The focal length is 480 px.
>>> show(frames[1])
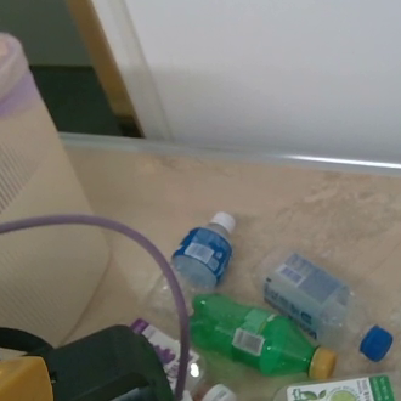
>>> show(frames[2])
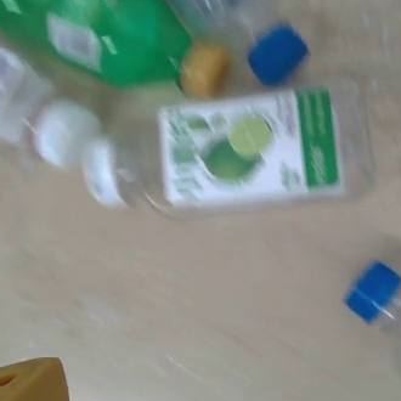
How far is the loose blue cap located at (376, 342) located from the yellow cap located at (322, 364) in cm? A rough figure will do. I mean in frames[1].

6

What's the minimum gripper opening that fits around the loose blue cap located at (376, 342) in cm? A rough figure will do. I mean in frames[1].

3

